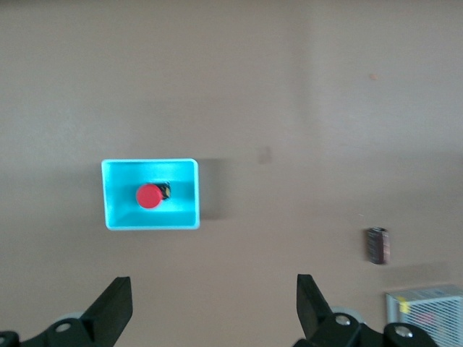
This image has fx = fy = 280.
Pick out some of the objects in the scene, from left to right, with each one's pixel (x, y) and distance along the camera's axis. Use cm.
1. blue plastic tray: [121, 178], 48.3 cm
2. red round lid: [148, 196], 42.3 cm
3. gray mesh basket: [438, 311], 50.2 cm

